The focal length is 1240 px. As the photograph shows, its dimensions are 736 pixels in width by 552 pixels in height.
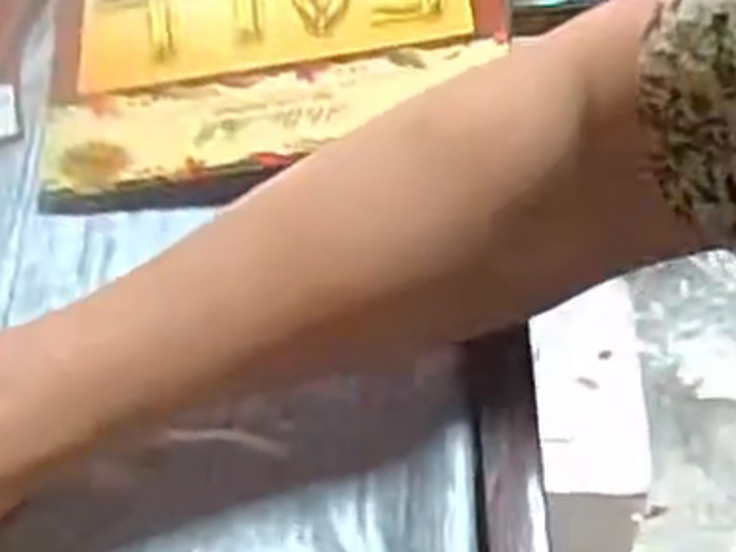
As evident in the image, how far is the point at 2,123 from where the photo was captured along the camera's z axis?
1.723 feet

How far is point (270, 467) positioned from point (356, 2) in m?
0.216

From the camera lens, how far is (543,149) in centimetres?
35.5

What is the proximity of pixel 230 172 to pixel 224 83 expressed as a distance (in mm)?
47

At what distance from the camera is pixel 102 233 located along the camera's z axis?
494 mm

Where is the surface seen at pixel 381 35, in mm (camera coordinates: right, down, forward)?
(5, -100, 521)

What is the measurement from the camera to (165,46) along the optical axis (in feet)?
1.756

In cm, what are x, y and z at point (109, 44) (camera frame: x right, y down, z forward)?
(-11.3, -10.1, 54.4)

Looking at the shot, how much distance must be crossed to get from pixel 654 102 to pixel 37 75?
29.6 centimetres

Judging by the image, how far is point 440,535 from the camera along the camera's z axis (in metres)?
0.395

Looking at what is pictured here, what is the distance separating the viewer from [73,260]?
19.18 inches

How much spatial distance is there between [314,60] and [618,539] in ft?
2.271

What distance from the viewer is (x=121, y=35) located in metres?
0.546

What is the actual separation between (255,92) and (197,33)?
50 mm

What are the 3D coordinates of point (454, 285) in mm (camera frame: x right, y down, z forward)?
(26, 3, 378)

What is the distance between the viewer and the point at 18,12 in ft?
1.821

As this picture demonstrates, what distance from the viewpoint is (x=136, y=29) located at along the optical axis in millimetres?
546
